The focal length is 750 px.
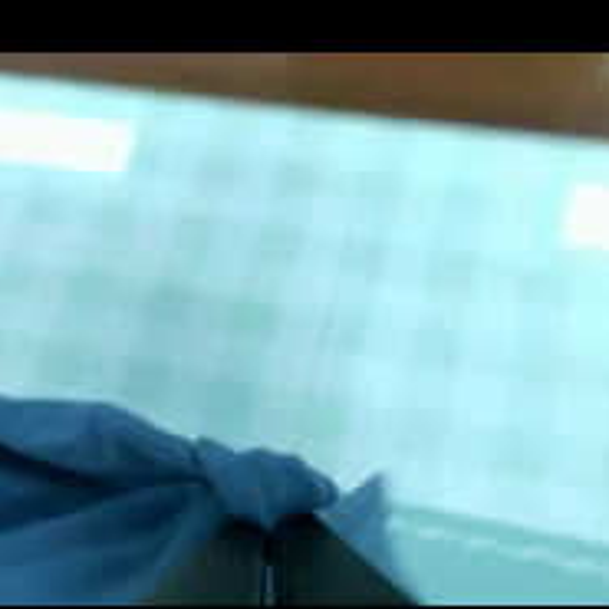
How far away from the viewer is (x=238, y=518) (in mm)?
173

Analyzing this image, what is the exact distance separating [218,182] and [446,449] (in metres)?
0.34

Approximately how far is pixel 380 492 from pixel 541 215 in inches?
11.47

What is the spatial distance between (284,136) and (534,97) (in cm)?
23.9

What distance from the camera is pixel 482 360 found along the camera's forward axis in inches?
24.87

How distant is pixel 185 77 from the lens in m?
0.80

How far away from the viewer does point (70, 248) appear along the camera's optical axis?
720mm

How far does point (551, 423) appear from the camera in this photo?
601 mm

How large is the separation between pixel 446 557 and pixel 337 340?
20.0cm

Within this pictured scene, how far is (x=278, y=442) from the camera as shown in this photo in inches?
24.02

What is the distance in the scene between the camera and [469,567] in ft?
1.80

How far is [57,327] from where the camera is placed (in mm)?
680

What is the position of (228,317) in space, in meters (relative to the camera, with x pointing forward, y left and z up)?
(0.671, 0.067, -0.012)

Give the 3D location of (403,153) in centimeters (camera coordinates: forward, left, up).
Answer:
(73.6, -9.3, 14.3)

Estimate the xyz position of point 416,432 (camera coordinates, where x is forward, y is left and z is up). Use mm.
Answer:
(605, -90, -103)

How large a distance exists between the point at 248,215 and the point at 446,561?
1.178 feet

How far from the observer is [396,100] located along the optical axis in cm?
76.4

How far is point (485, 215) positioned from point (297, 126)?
0.20 meters
